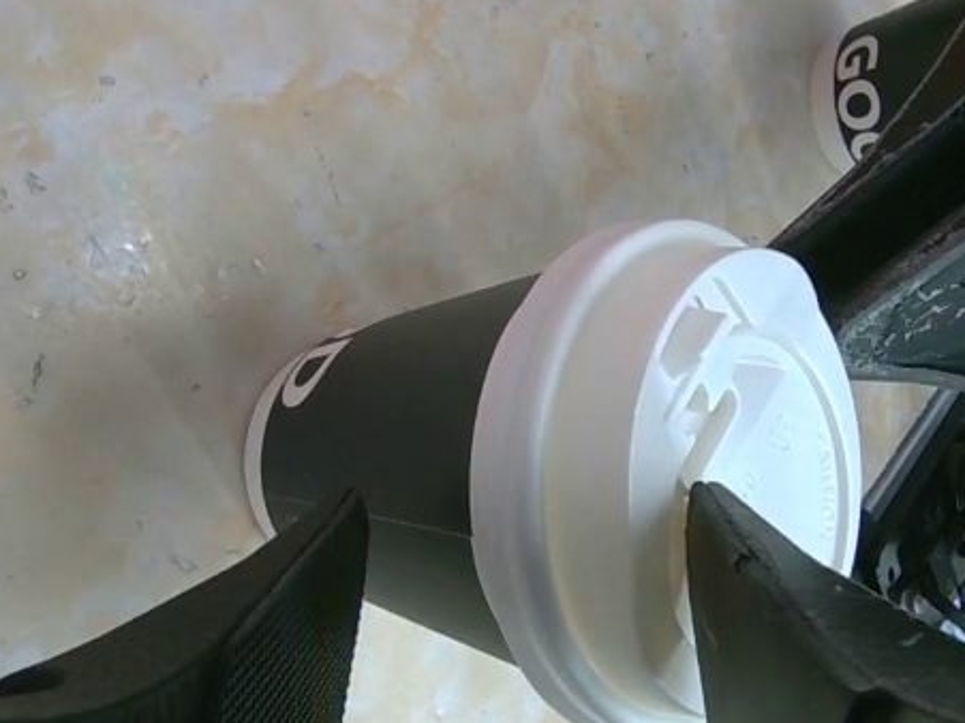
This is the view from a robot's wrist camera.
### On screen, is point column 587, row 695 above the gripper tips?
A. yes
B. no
B.

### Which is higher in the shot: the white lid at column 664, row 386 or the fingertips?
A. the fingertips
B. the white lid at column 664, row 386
B.

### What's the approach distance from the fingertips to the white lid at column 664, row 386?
0.9 cm.

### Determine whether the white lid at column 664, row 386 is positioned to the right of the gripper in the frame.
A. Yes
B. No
A.

